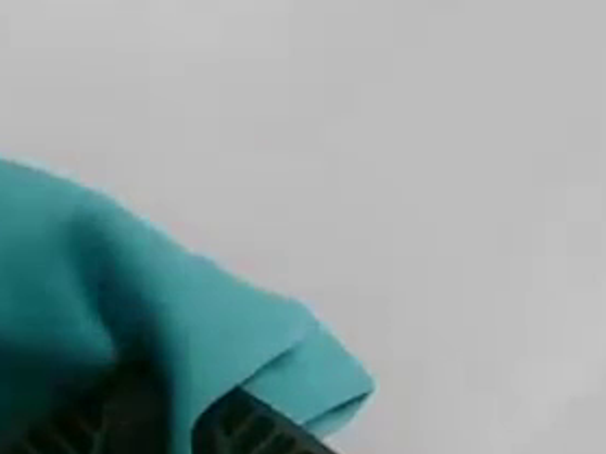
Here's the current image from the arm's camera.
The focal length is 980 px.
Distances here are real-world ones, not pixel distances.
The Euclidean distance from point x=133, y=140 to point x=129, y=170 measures 0.8 inches.
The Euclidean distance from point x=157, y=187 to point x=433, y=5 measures 7.7 inches.
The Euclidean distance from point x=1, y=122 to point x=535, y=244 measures 13.4 inches.
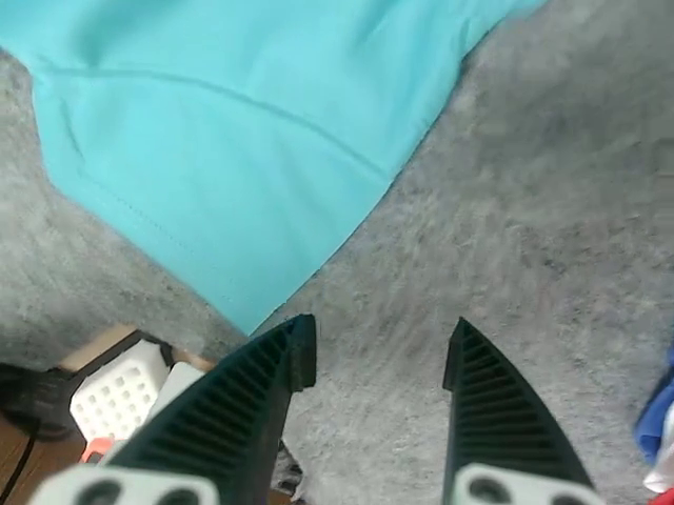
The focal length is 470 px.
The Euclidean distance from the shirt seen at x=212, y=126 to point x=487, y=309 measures 5.6 inches.
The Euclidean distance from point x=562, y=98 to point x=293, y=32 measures 3.9 inches.
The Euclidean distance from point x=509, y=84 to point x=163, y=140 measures 5.3 inches.
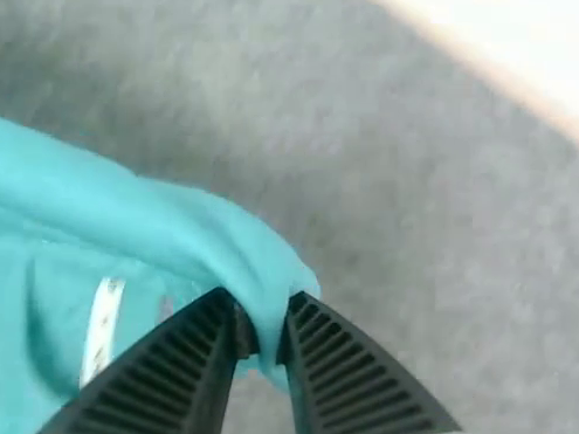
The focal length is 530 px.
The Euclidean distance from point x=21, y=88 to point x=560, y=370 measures 12.9 inches.
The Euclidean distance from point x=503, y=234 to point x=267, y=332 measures 9.2 inches.
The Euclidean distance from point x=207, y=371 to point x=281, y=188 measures 6.8 inches.
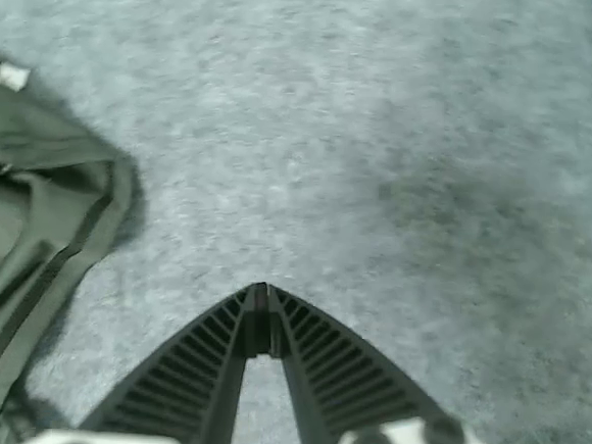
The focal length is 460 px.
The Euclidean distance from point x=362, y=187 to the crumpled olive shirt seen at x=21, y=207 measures 6.7 inches.
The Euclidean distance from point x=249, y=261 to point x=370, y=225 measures 2.6 inches.
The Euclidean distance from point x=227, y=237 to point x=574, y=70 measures 7.7 inches.
